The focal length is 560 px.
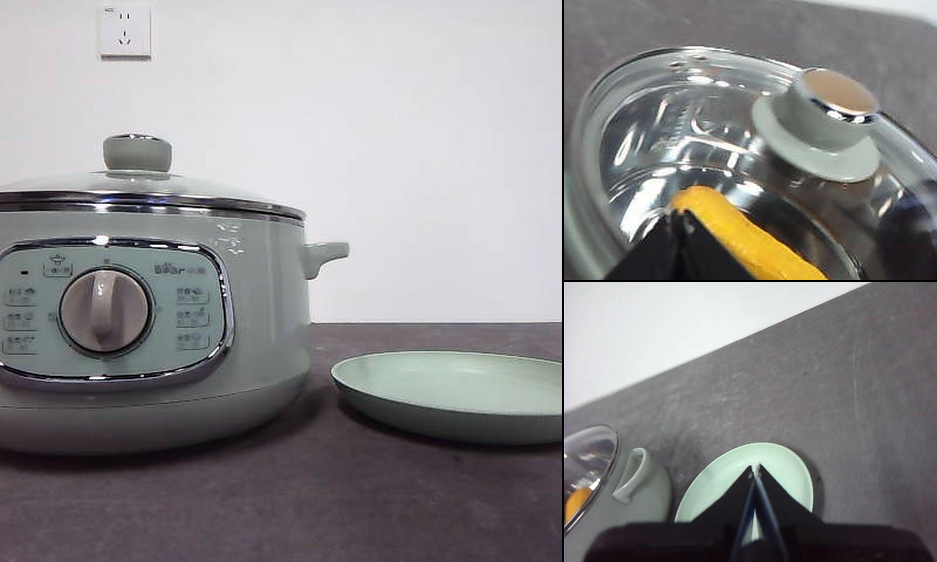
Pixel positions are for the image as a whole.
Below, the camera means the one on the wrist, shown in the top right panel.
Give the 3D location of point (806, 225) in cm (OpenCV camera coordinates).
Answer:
(3.8, 5.9, 40.4)

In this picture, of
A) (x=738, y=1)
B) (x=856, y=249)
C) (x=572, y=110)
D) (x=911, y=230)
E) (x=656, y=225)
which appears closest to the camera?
(x=656, y=225)

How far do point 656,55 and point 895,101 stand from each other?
1.570 feet

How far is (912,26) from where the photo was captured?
3.394ft

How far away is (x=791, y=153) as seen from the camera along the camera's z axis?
0.900ft

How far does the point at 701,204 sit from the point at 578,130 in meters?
0.08

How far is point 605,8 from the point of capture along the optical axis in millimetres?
681

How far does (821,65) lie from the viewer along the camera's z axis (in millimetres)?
770

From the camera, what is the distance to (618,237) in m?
0.23

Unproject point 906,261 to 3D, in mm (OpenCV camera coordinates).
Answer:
(92, 73, 360)

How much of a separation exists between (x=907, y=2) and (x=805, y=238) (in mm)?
772

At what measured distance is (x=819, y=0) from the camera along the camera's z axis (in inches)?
38.53

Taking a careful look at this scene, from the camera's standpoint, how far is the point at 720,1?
821mm

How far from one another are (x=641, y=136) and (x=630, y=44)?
1.034ft

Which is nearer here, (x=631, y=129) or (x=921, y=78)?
(x=631, y=129)

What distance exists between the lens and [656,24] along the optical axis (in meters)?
0.70

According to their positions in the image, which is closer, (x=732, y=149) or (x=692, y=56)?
(x=692, y=56)
